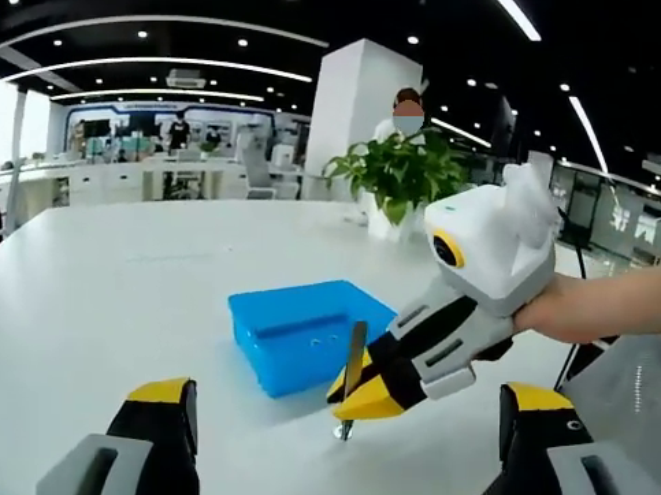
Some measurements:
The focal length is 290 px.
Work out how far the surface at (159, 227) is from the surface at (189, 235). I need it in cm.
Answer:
11.5cm.
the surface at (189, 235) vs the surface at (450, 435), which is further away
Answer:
The surface at (189, 235).
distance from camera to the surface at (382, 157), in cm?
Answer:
74.6cm.
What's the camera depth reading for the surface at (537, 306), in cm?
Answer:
14.6cm.
